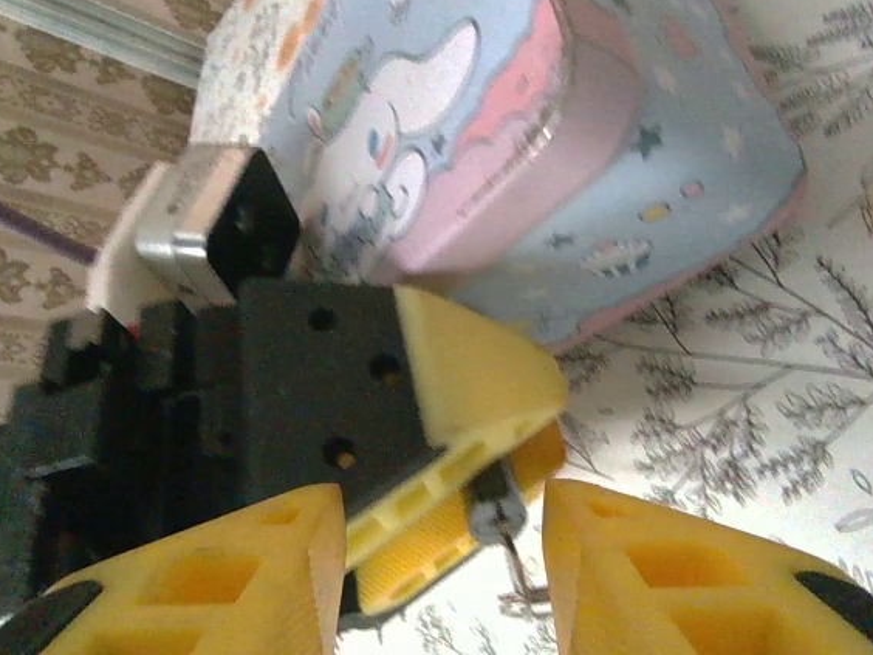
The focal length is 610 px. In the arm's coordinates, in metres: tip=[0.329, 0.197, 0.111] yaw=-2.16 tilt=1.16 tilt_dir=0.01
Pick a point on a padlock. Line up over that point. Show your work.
Padlock: pixel (494, 507)
Where the gripper would land: (750, 519)
Error right in the image ≈ -0.025 m
Error up in the image ≈ 0.003 m
Image right, in the arm's axes = (cos(yaw), sin(yaw)) = (cos(-2.16), sin(-2.16)) = (-0.556, -0.831)
Image up, in the arm's axes = (-sin(yaw), cos(yaw)) = (0.831, -0.556)
Move = error right · image right + error up · image up = -0.025 · (-0.556, -0.831) + 0.003 · (0.831, -0.556) = (0.016, 0.019) m
Target = tip + move = (0.329, 0.197) + (0.016, 0.019) = (0.345, 0.216) m
Distance to move = √(0.016² + 0.019²) = 0.025 m
Lined up before the move (within 0.02 m)? 0.025 ≥ 0.02, so no
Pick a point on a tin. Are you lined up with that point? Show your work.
Tin: pixel (556, 144)
Where the gripper would land: (750, 519)
Error right in the image ≈ 0.024 m, ignoring height (the point only appears left of the landing spot because of the viewpoint)
Error up in the image ≈ 0.057 m
Image right, in the arm's axes = (cos(yaw), sin(yaw)) = (cos(-2.16), sin(-2.16)) = (-0.556, -0.831)
Image up, in the arm's axes = (-sin(yaw), cos(yaw)) = (0.831, -0.556)
Move = error right · image right + error up · image up = 0.024 · (-0.556, -0.831) + 0.057 · (0.831, -0.556) = (0.034, -0.052) m
Target = tip + move = (0.329, 0.197) + (0.034, -0.052) = (0.363, 0.145) m
Distance to move = √(0.034² + (-0.052)²) = 0.062 m
Lined up (within 0.02 m)? 0.062 ≥ 0.02, so no
